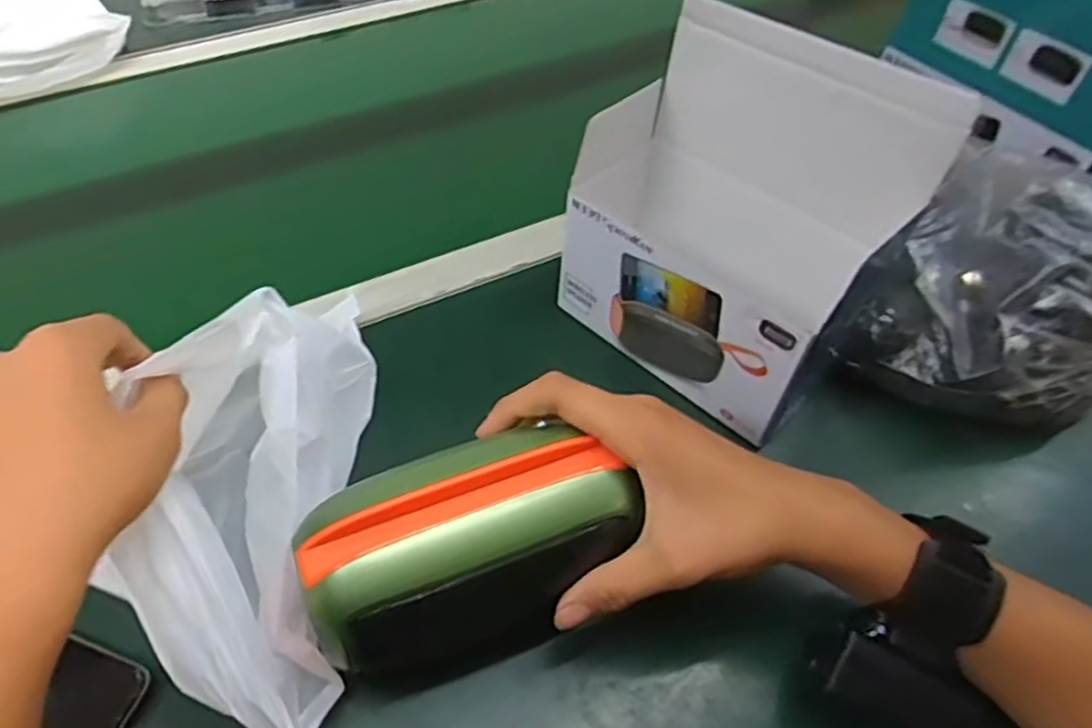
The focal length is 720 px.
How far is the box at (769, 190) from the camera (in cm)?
43.0
